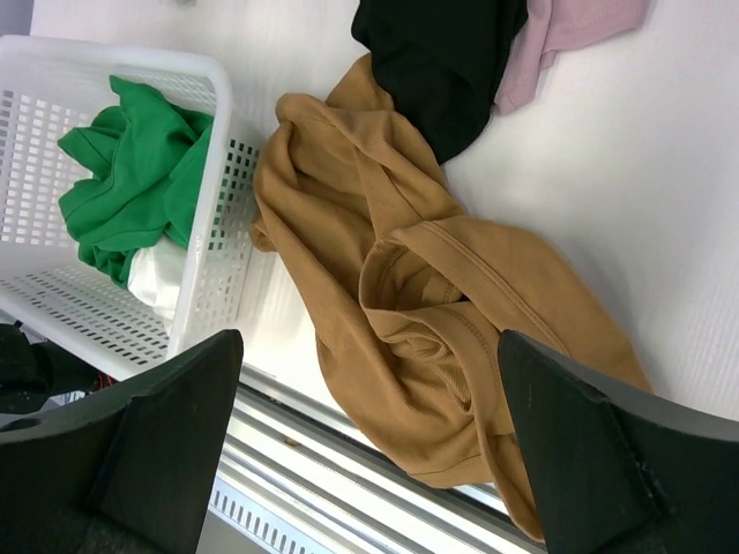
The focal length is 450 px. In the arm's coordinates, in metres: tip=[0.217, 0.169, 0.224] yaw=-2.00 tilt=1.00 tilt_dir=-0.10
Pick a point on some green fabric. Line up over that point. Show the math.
Green fabric: pixel (142, 149)
Going straight down, the gripper lands at: (482, 321)
Gap right in the image ≈ -0.283 m
Gap up in the image ≈ 0.149 m
Image right, in the arm's axes = (cos(yaw), sin(yaw)) = (cos(-2.00), sin(-2.00)) = (-0.416, -0.909)
Image up, in the arm's axes = (-sin(yaw), cos(yaw)) = (0.909, -0.416)
Move = gap right × image right + gap up × image up = -0.283 × (-0.416, -0.909) + 0.149 × (0.909, -0.416) = (0.253, 0.195) m
New position = tip + move = (0.217, 0.169) + (0.253, 0.195) = (0.470, 0.364) m
Distance to move = √(0.253² + 0.195²) = 0.319 m
Lined up before the move (within 0.02 m)? 0.319 ≥ 0.02, so no
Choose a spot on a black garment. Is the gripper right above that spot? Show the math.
Black garment: pixel (440, 51)
Going straight down, the gripper lands at: (482, 321)
Gap right in the image ≈ -0.026 m
Gap up in the image ≈ 0.187 m
Image right, in the arm's axes = (cos(yaw), sin(yaw)) = (cos(-2.00), sin(-2.00)) = (-0.416, -0.909)
Image up, in the arm's axes = (-sin(yaw), cos(yaw)) = (0.909, -0.416)
Move = gap right × image right + gap up × image up = -0.026 × (-0.416, -0.909) + 0.187 × (0.909, -0.416) = (0.181, -0.054) m
New position = tip + move = (0.217, 0.169) + (0.181, -0.054) = (0.398, 0.115) m
Distance to move = √(0.181² + (-0.054)²) = 0.189 m
Lined up (within 0.02 m)? 0.189 ≥ 0.02, so no
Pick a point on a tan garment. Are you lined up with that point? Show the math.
Tan garment: pixel (411, 285)
Going straight down, the gripper lands at: (482, 321)
Gap right in the image ≈ -0.064 m
Gap up in the image ≈ 0.026 m
Image right, in the arm's axes = (cos(yaw), sin(yaw)) = (cos(-2.00), sin(-2.00)) = (-0.416, -0.909)
Image up, in the arm's axes = (-sin(yaw), cos(yaw)) = (0.909, -0.416)
Move = gap right × image right + gap up × image up = -0.064 × (-0.416, -0.909) + 0.026 × (0.909, -0.416) = (0.050, 0.047) m
New position = tip + move = (0.217, 0.169) + (0.050, 0.047) = (0.267, 0.216) m
Distance to move = √(0.050² + 0.047²) = 0.069 m
Lined up (within 0.02 m)? 0.069 ≥ 0.02, so no
